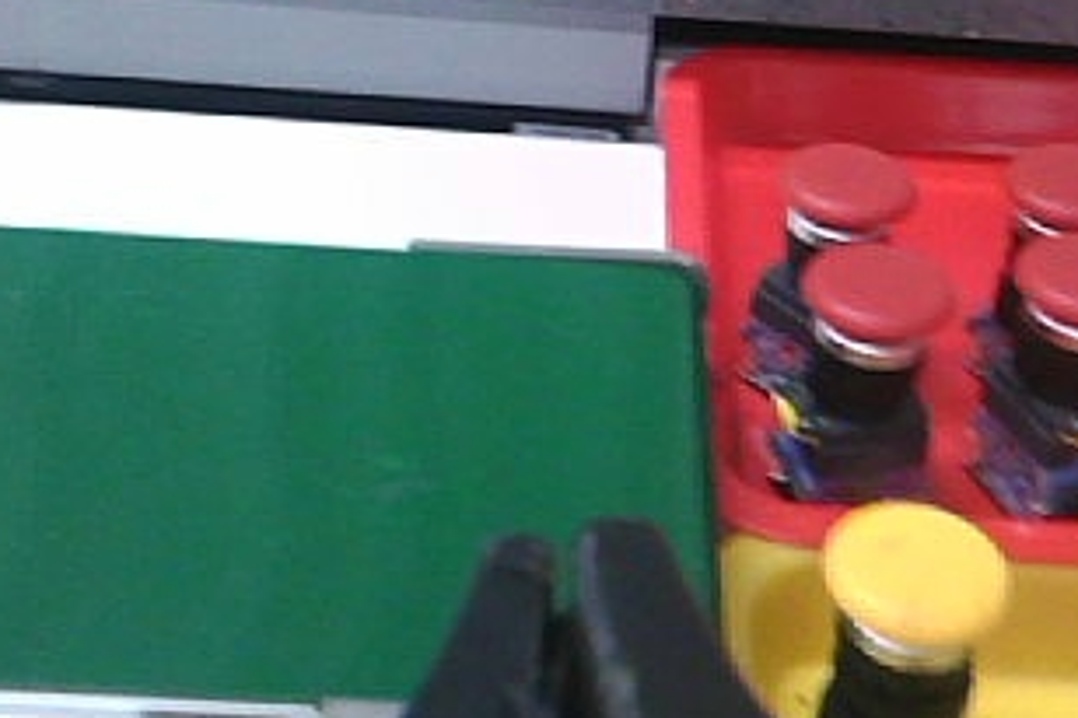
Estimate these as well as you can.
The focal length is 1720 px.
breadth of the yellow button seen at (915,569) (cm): 3.7
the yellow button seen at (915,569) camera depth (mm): 351
